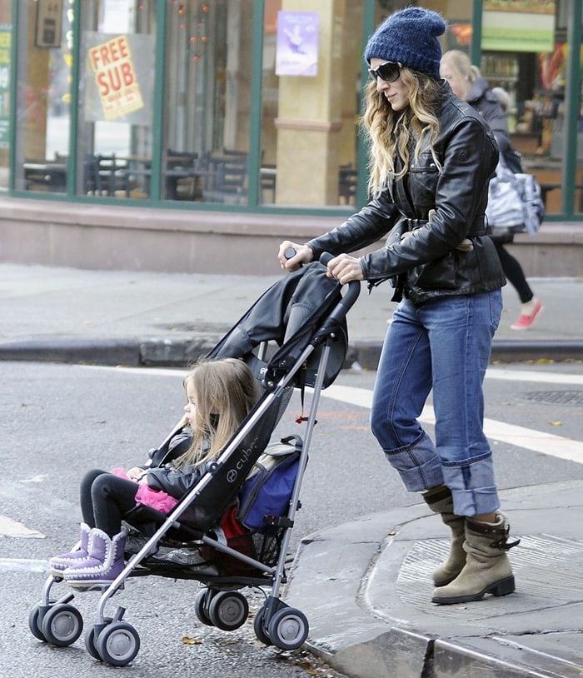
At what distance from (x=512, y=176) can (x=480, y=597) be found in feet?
35.9

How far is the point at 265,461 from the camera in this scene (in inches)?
346

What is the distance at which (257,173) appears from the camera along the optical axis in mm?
27422

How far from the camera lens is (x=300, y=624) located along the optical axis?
8.48 m

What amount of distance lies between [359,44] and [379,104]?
59.8 feet

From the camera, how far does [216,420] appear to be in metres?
8.73

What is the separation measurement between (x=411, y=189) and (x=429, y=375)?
732mm

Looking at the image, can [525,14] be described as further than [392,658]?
Yes

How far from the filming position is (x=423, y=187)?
28.5ft

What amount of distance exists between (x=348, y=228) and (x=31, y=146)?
65.9 feet

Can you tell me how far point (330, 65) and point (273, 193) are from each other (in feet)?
4.92

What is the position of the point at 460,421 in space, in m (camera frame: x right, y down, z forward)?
(0.57, 0.28, 8.84)

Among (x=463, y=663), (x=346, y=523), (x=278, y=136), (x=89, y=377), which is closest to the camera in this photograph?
(x=463, y=663)

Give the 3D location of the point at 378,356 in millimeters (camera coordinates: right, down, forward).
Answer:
(645, 127, 19391)

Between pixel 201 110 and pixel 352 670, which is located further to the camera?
pixel 201 110

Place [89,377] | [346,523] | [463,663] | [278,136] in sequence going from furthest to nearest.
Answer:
[278,136], [89,377], [346,523], [463,663]

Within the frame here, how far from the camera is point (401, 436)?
353 inches

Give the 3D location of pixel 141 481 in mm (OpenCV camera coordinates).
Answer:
(-491, 463, 8539)

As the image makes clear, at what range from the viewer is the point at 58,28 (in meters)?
28.5

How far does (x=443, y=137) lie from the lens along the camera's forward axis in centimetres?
853

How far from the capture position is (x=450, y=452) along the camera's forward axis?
888 cm

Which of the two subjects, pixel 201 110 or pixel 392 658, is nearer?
pixel 392 658

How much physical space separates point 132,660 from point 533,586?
1.69 m
